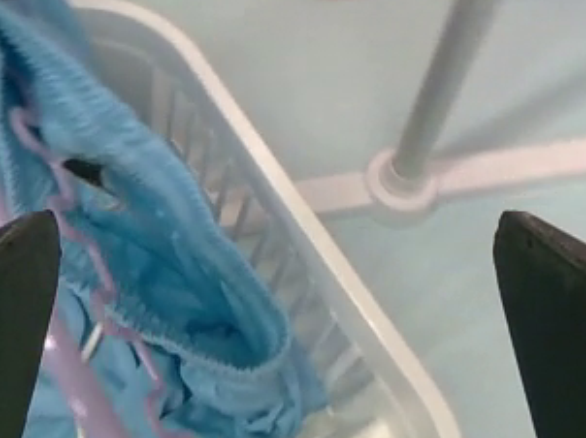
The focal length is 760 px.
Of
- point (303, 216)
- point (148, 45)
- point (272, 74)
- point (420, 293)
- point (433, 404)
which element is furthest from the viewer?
point (272, 74)

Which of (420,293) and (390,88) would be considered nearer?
(420,293)

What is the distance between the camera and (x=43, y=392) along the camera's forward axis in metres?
0.456

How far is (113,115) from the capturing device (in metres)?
0.337

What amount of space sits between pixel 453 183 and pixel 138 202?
0.294m

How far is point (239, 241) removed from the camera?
1.686 ft

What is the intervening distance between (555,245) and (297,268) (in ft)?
1.055

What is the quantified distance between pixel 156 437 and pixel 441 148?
317 millimetres

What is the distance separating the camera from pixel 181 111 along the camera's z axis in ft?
1.614

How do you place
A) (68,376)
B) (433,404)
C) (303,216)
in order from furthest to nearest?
(303,216) > (433,404) > (68,376)

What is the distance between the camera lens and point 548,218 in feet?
1.981

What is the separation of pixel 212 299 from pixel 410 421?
124 millimetres

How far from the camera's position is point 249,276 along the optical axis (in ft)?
1.338

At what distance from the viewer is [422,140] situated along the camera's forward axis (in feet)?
1.691

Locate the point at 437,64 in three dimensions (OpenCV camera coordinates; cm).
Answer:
(8.7, -9.3, 45.2)

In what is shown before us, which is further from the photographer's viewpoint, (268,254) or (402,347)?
(268,254)

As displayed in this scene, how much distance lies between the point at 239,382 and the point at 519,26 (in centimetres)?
43.4

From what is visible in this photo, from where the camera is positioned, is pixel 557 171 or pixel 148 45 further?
pixel 557 171

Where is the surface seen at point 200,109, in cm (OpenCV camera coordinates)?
(-5.7, -6.8, 46.2)

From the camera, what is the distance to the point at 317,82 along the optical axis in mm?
634

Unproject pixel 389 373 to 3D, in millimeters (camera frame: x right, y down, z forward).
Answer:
(48, 76, 391)

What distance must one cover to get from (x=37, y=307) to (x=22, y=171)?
217 millimetres

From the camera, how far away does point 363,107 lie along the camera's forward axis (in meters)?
0.628
